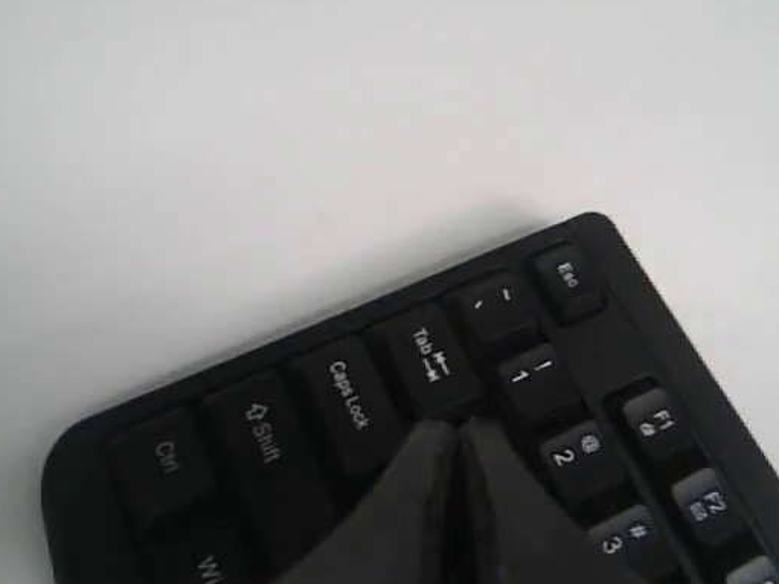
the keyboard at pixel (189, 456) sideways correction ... 2.1 inches left
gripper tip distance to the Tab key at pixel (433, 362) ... 1.9 inches
